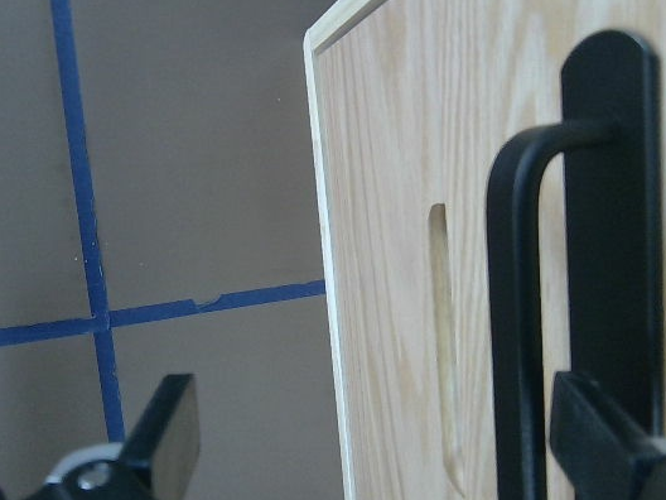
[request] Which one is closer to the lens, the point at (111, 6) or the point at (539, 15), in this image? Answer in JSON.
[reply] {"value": "point at (539, 15)"}
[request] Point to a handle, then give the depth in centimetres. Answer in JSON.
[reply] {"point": [520, 325], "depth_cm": 13.9}
